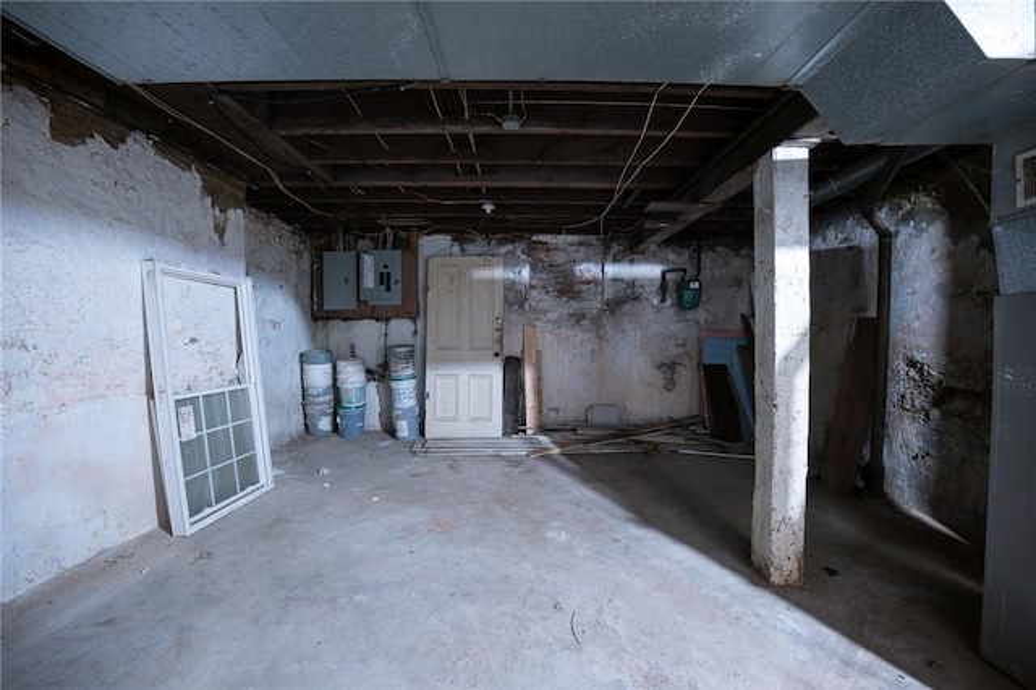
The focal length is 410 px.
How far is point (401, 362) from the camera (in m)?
4.621
